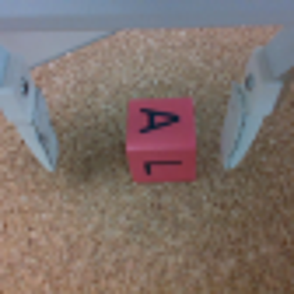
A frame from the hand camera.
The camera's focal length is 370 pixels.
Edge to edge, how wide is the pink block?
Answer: around 0.033 m
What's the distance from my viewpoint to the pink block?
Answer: around 0.183 m
